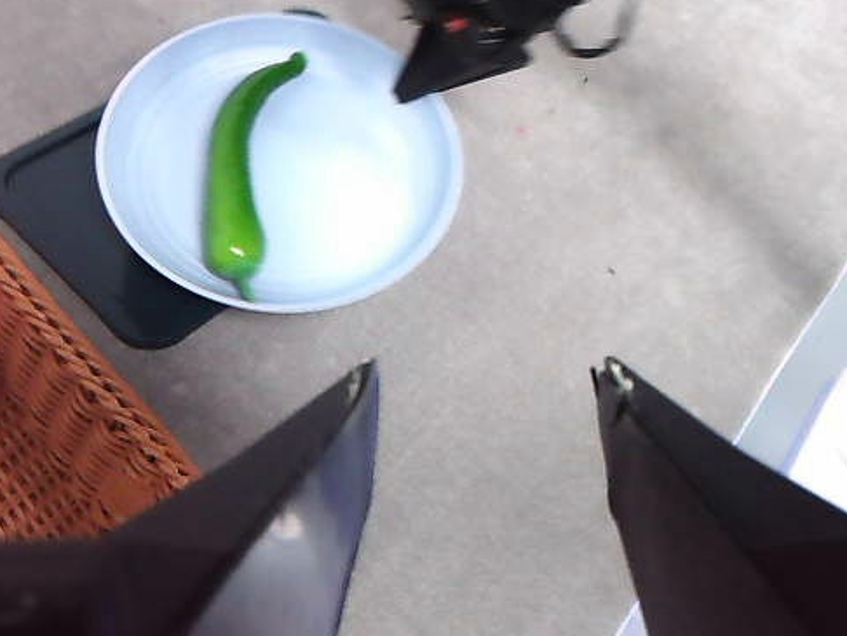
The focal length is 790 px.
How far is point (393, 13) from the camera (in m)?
0.646
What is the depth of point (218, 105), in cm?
53.7
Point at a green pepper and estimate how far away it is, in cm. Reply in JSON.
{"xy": [230, 234], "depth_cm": 46.2}
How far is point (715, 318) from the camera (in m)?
0.547
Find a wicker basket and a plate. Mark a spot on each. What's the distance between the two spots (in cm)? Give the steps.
Wicker basket: pixel (68, 455), depth ≈ 38.4 cm
Plate: pixel (356, 171), depth ≈ 53.9 cm
Gap across the image ≈ 18.6 cm
Depth gap = 53.9 - 38.4 = 15.5 cm
Straight-line distance = √(gap across the image² + depth gap²) = √(18.6² + 15.5²) = 24.2 cm
